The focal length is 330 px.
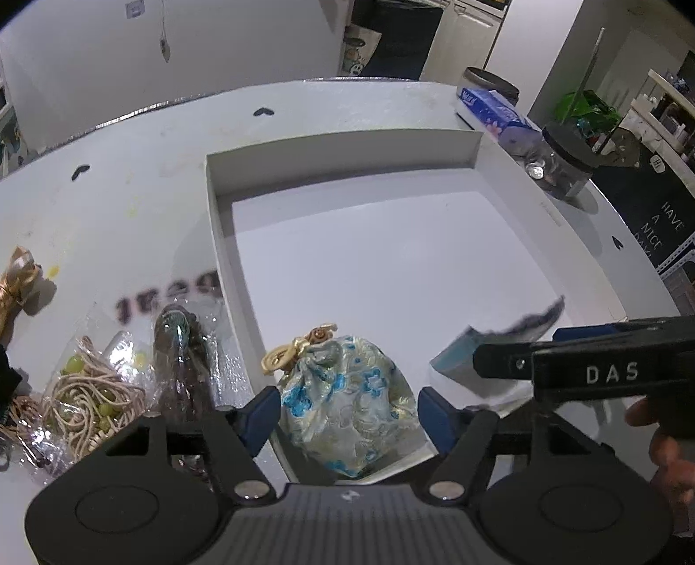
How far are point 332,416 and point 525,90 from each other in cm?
191.9

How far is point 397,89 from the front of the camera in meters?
0.500

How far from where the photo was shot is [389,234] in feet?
0.975

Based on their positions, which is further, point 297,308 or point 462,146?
point 462,146

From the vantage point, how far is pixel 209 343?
0.220 metres

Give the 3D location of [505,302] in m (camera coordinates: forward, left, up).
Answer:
(0.276, -0.144, -0.016)

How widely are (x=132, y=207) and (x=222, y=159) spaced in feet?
0.371

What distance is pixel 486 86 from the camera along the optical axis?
466 mm

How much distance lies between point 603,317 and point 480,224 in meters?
0.164

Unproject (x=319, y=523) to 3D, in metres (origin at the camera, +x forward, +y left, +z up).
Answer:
(0.047, 0.005, -0.042)

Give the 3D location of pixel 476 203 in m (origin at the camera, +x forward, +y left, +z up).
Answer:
(0.347, -0.144, 0.092)

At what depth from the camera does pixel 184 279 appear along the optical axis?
9.66 inches

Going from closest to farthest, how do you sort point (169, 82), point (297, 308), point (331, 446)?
1. point (331, 446)
2. point (297, 308)
3. point (169, 82)

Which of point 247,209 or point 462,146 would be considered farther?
point 462,146

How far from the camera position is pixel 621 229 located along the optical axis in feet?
1.356

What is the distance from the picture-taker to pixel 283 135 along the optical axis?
1.217 ft

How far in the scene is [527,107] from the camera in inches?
55.46

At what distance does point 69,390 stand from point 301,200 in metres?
0.253

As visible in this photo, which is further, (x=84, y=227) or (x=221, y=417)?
(x=84, y=227)

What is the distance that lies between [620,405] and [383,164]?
366 millimetres

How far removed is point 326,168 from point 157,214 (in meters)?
0.174

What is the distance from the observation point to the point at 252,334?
0.743 feet

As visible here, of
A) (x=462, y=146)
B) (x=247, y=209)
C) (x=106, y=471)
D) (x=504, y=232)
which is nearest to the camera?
(x=106, y=471)
